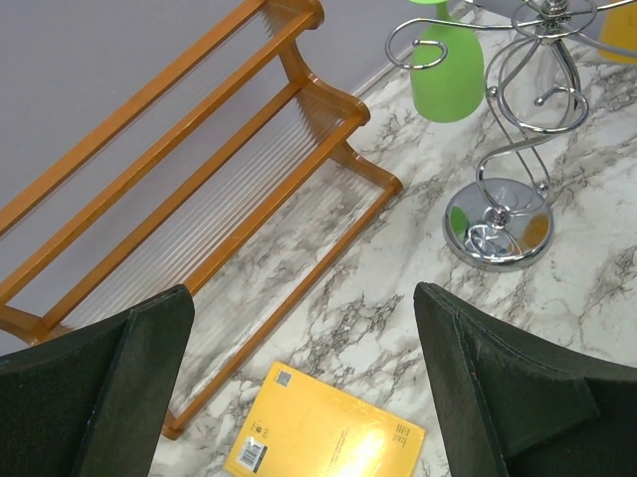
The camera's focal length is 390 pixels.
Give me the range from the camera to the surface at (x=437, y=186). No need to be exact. About 62 centimeters from the camera.
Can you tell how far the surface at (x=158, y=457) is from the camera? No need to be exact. Its depth is about 53 centimeters.
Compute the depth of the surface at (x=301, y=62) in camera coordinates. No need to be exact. It's roughly 53 centimeters from the lens.
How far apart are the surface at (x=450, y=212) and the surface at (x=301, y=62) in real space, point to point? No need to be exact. Around 30 centimeters.
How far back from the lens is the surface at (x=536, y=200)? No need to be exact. Looks like 54 centimeters.
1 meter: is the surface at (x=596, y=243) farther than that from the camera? Nope.
